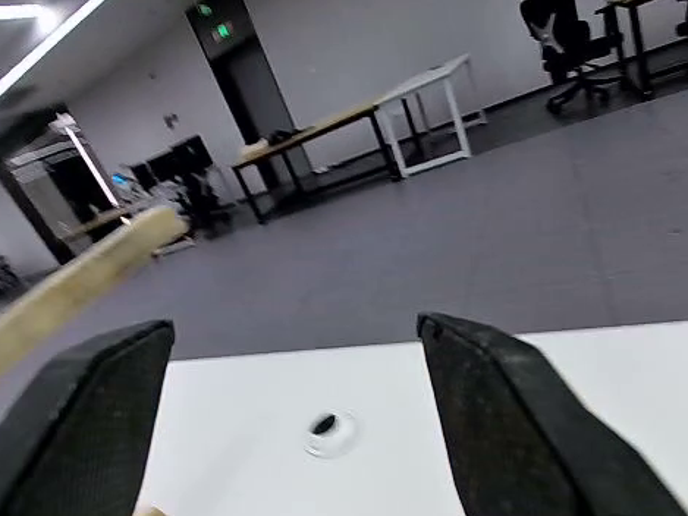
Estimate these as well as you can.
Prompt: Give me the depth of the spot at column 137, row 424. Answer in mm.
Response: 76 mm

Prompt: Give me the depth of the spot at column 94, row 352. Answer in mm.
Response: 68 mm

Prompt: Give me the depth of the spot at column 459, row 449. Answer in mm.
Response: 84 mm

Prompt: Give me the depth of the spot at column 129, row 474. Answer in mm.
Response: 73 mm

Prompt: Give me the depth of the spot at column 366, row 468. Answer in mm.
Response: 349 mm

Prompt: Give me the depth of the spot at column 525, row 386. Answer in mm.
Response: 65 mm

